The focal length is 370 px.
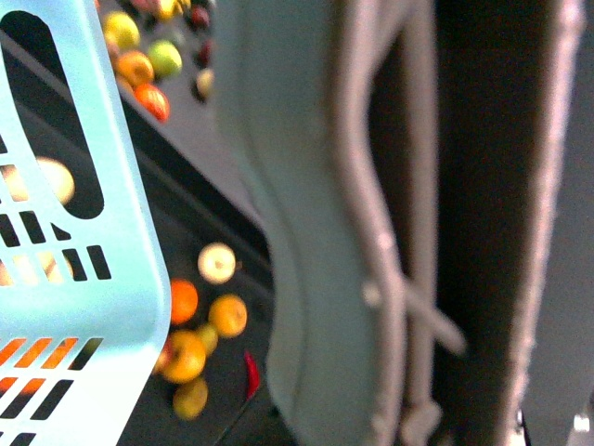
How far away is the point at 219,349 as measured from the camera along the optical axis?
0.814m

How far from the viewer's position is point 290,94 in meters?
0.064

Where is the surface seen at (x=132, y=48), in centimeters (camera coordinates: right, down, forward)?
(-36.1, -39.3, 80.4)

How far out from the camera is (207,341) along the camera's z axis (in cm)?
73.1

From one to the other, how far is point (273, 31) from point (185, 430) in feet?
2.503

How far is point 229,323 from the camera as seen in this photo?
788mm

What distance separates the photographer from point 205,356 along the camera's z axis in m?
0.732

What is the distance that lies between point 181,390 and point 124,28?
74.2 cm

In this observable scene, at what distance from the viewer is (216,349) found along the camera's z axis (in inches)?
31.73

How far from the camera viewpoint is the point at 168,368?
2.087 ft

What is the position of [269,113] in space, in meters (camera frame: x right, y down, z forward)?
(-0.005, -0.021, 0.068)

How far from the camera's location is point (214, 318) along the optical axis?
2.597 feet

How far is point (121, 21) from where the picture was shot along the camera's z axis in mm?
771

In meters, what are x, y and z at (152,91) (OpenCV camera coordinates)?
(-0.312, -0.295, 0.796)
